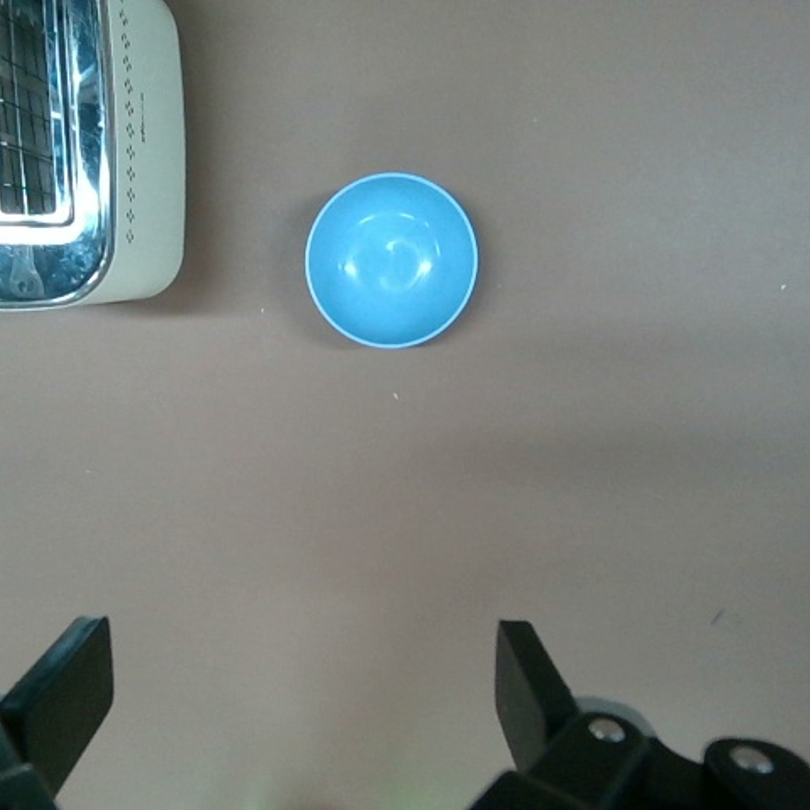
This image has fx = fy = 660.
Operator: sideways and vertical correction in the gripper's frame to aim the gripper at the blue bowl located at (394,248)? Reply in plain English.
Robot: It's 2.0 in to the right and 6.5 in up.
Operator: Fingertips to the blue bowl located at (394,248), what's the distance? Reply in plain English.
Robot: Approximately 17.2 in.
